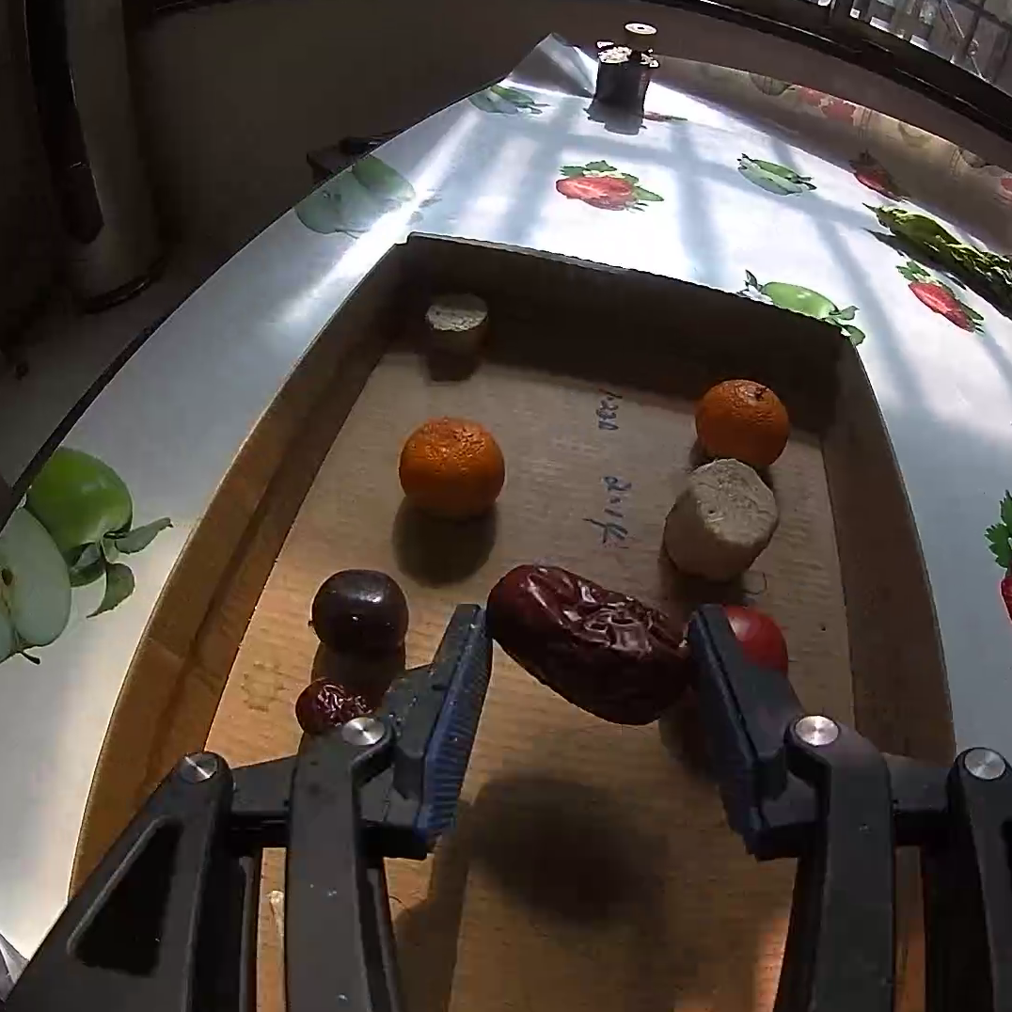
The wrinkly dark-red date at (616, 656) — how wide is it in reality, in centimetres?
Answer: 2.5 cm
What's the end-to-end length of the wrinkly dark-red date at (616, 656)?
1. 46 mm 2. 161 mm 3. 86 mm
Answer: 1
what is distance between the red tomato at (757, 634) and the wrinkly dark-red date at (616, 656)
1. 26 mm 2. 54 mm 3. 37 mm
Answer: 2
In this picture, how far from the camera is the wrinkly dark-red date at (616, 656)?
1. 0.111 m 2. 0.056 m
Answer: 1
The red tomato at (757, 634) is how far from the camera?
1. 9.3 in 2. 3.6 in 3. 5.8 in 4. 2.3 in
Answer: 3
